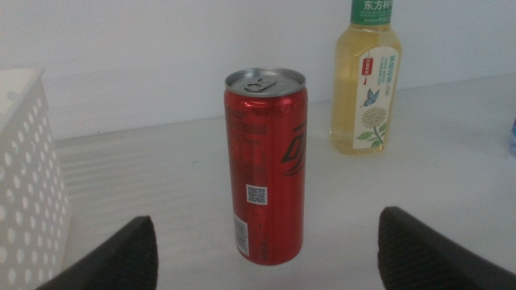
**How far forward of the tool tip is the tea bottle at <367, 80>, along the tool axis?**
Approximately 0.285 metres.

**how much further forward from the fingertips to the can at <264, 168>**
Approximately 0.111 metres.

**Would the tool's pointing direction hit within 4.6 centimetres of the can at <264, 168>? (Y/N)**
Y.

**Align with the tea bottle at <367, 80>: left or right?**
Right.

